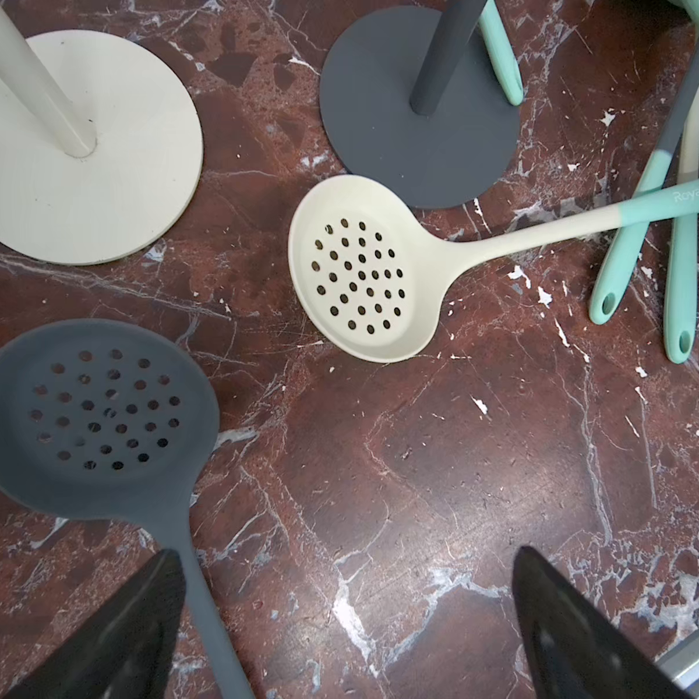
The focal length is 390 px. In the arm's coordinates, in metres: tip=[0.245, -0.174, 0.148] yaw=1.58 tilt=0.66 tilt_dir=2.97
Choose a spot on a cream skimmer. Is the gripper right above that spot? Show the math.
Cream skimmer: at (362, 272)
Where the gripper would land: (317, 482)
Gap right in the image ≈ 0.024 m
Gap up in the image ≈ 0.115 m
Image right, in the arm's axes = (cos(yaw), sin(yaw)) = (cos(1.58), sin(1.58)) = (-0.009, 1.000)
Image up, in the arm's axes = (-sin(yaw), cos(yaw)) = (-1.000, -0.009)
Move = gap right * image right + gap up * image up = 0.024 * (-0.009, 1.000) + 0.115 * (-1.000, -0.009) = (-0.115, 0.023) m
Target = tip + move = (0.245, -0.174) + (-0.115, 0.023) = (0.130, -0.151) m
Length of the move = sqrt((-0.115)^2 + 0.023^2) = 0.117 m
Lined up (within 0.02 m)? 0.117 >= 0.02, so no
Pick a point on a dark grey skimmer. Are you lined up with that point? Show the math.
Dark grey skimmer: at (90, 412)
Where the gripper would land: (317, 482)
Gap right in the image ≈ -0.116 m
Gap up in the image ≈ 0.038 m
Image right, in the arm's axes = (cos(yaw), sin(yaw)) = (cos(1.58), sin(1.58)) = (-0.009, 1.000)
Image up, in the arm's axes = (-sin(yaw), cos(yaw)) = (-1.000, -0.009)
Move = gap right * image right + gap up * image up = -0.116 * (-0.009, 1.000) + 0.038 * (-1.000, -0.009) = (-0.037, -0.116) m
Target = tip + move = (0.245, -0.174) + (-0.037, -0.116) = (0.208, -0.290) m
Length of the move = sqrt((-0.037)^2 + (-0.116)^2) = 0.122 m
Lined up (within 0.02 m)? 0.122 >= 0.02, so no
